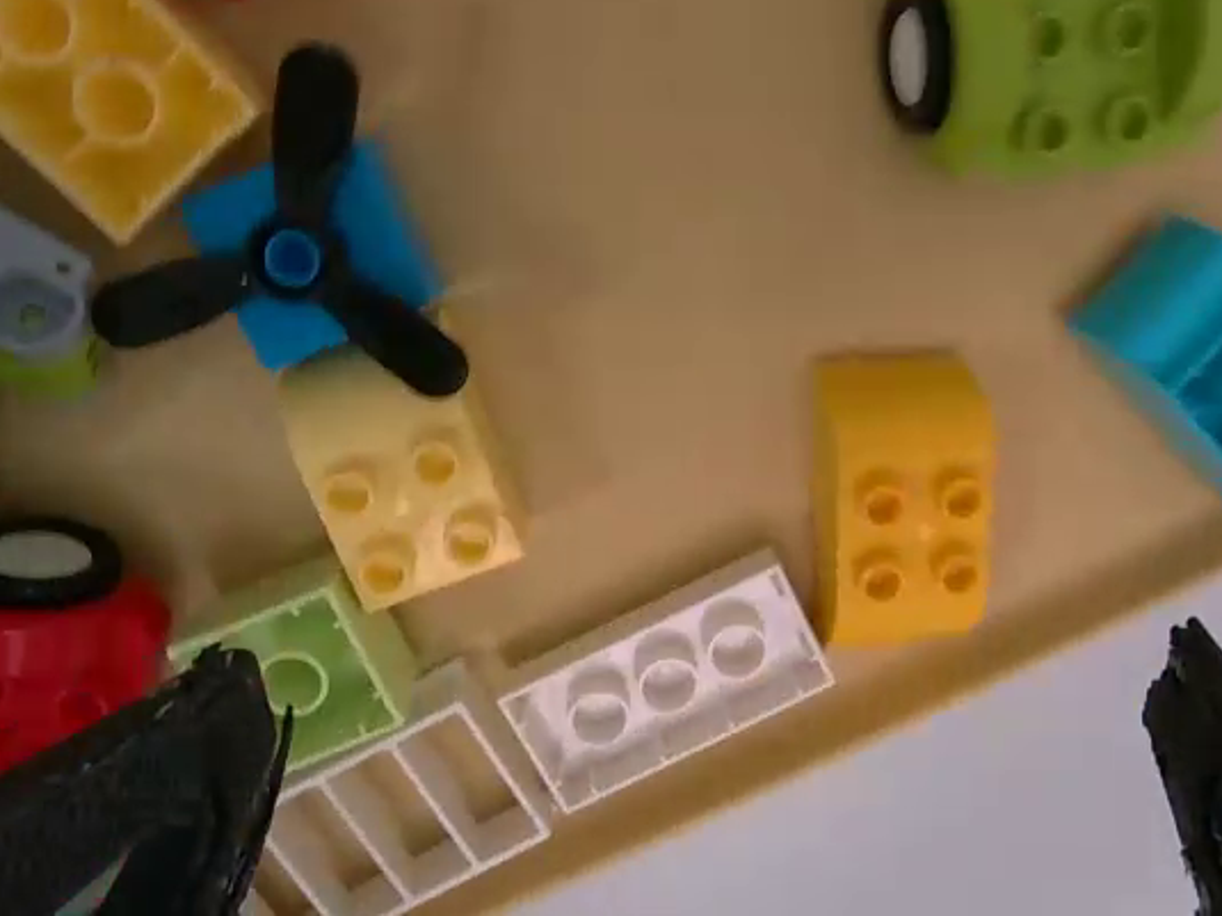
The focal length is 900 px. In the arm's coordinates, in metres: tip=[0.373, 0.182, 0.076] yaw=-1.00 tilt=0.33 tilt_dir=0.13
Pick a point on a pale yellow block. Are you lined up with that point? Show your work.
Pale yellow block: at (398, 469)
Going straight down, the gripper lands at: (633, 464)
Gap right in the picture ~ -0.045 m
Gap up in the picture ~ 0.006 m
Picture right, in the arm's axes = (cos(yaw), sin(yaw)) = (cos(-1.00), sin(-1.00)) = (0.540, -0.841)
Picture up, in the arm's axes = (-sin(yaw), cos(yaw)) = (0.841, 0.540)
Move = gap right * picture right + gap up * picture up = -0.045 * (0.540, -0.841) + 0.006 * (0.841, 0.540) = (-0.019, 0.041) m
Target = tip + move = (0.373, 0.182) + (-0.019, 0.041) = (0.354, 0.223) m
Distance to move = sqrt((-0.019)**2 + 0.041**2) = 0.045 m
Lined up (within 0.02 m)? 0.045 >= 0.02, so no
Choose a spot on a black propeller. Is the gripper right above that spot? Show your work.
Black propeller: at (293, 259)
Going straight down, the gripper lands at: (633, 464)
Gap right in the picture ~ -0.059 m
Gap up in the picture ~ 0.045 m
Picture right, in the arm's axes = (cos(yaw), sin(yaw)) = (cos(-1.00), sin(-1.00)) = (0.540, -0.841)
Picture up, in the arm's axes = (-sin(yaw), cos(yaw)) = (0.841, 0.540)
Move = gap right * picture right + gap up * picture up = -0.059 * (0.540, -0.841) + 0.045 * (0.841, 0.540) = (0.006, 0.074) m
Target = tip + move = (0.373, 0.182) + (0.006, 0.074) = (0.379, 0.256) m
Distance to move = sqrt(0.006**2 + 0.074**2) = 0.074 m
Lined up (within 0.02 m)? 0.074 >= 0.02, so no
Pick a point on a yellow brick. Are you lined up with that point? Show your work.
Yellow brick: at (65, 53)
Going straight down, the gripper lands at: (633, 464)
Gap right in the picture ~ -0.092 m
Gap up in the picture ~ 0.078 m
Picture right, in the arm's axes = (cos(yaw), sin(yaw)) = (cos(-1.00), sin(-1.00)) = (0.540, -0.841)
Picture up, in the arm's axes = (-sin(yaw), cos(yaw)) = (0.841, 0.540)
Move = gap right * picture right + gap up * picture up = -0.092 * (0.540, -0.841) + 0.078 * (0.841, 0.540) = (0.016, 0.119) m
Target = tip + move = (0.373, 0.182) + (0.016, 0.119) = (0.389, 0.301) m
Distance to move = sqrt(0.016**2 + 0.119**2) = 0.120 m
Lined up (within 0.02 m)? 0.120 >= 0.02, so no
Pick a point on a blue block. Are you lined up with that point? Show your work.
Blue block: at (1195, 327)
Going straight down, the gripper lands at: (633, 464)
Gap right in the picture ~ 0.112 m
Gap up in the picture ~ 0.029 m
Picture right, in the arm's axes = (cos(yaw), sin(yaw)) = (cos(-1.00), sin(-1.00)) = (0.540, -0.841)
Picture up, in the arm's axes = (-sin(yaw), cos(yaw)) = (0.841, 0.540)
Move = gap right * picture right + gap up * picture up = 0.112 * (0.540, -0.841) + 0.029 * (0.841, 0.540) = (0.085, -0.079) m
Target = tip + move = (0.373, 0.182) + (0.085, -0.079) = (0.458, 0.103) m
Distance to move = sqrt(0.085**2 + (-0.079)**2) = 0.116 m
Lined up (within 0.02 m)? 0.116 >= 0.02, so no
